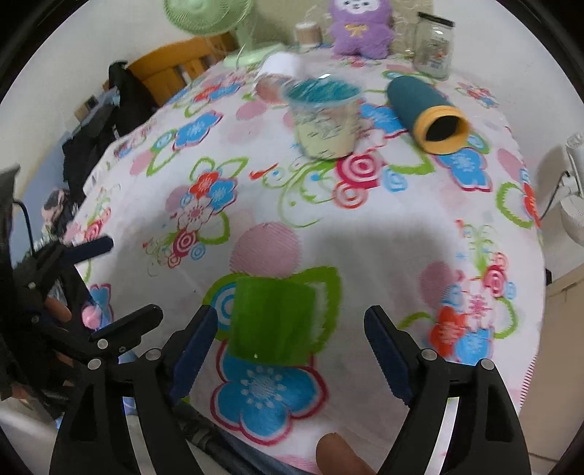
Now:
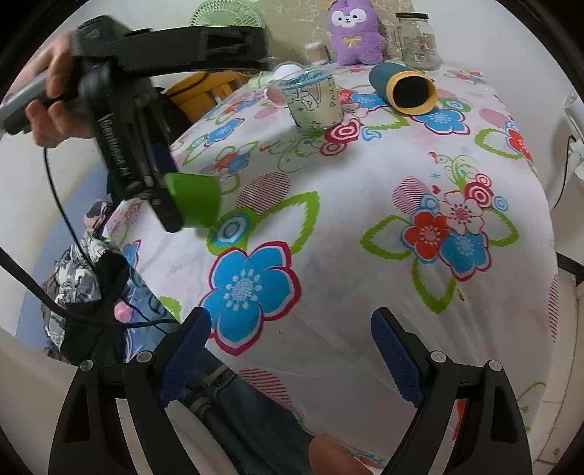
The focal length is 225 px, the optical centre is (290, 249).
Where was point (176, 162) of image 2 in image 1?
[139, 167]
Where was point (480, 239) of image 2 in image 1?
[487, 334]
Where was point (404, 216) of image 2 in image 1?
[429, 311]
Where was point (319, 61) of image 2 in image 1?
[310, 44]
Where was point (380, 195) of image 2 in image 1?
[408, 282]
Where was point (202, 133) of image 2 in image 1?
[168, 127]
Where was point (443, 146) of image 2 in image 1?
[469, 210]
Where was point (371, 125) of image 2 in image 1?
[393, 163]
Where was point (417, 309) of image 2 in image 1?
hidden
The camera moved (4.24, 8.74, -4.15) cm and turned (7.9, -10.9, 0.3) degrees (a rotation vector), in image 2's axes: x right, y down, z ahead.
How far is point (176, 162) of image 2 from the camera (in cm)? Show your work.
Match in image 1: (139, 167)
Lens distortion: too large to triangulate
Depth by eye: about 39.1 cm
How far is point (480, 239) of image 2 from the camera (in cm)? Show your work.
Match in image 1: (487, 334)
Lens distortion: too large to triangulate
Depth by eye: about 11.7 cm
